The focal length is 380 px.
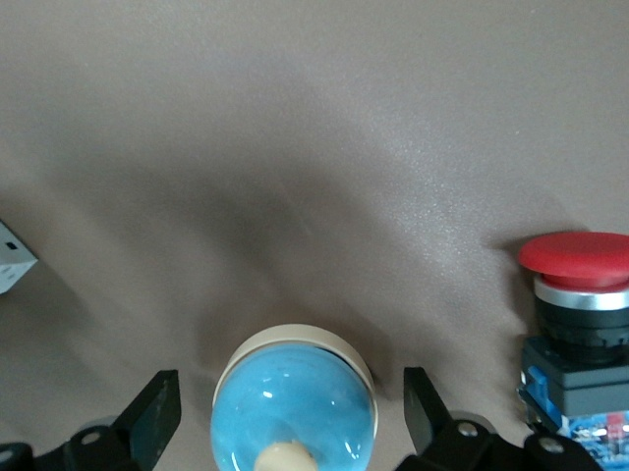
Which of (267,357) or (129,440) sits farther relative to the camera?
(267,357)

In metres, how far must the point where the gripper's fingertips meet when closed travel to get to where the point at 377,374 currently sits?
0.038

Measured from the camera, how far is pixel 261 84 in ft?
0.456

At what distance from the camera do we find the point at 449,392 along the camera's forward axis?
0.151 meters

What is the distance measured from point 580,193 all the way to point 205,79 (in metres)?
0.144

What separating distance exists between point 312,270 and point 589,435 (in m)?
0.107

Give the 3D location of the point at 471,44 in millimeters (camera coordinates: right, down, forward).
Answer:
(55, -69, 134)

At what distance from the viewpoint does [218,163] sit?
0.470 ft

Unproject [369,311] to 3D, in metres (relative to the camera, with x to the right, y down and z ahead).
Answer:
(0.020, 0.029, 0.149)

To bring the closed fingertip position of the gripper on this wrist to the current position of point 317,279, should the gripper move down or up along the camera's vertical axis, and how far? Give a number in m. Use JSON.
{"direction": "up", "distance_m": 0.043}

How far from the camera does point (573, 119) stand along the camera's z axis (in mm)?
136

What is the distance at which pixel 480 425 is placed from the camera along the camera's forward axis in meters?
0.104

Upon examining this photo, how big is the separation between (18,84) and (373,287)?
0.511 feet

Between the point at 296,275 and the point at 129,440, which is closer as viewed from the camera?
the point at 129,440

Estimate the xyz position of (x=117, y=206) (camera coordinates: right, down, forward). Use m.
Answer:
(-0.078, -0.012, 0.147)

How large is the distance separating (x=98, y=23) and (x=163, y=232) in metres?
0.080

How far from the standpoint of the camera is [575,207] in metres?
0.140

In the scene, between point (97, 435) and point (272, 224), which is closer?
point (97, 435)

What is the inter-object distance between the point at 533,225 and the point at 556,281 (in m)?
0.027

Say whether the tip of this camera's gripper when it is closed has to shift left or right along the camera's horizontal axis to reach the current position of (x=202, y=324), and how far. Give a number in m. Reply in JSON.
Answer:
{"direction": "left", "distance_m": 0.035}

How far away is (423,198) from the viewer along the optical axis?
0.142m

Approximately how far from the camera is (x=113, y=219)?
0.486 ft

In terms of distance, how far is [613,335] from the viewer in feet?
0.381

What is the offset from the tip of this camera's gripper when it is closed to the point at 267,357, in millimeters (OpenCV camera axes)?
(-6, -18, -31)

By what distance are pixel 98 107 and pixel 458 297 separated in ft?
0.509
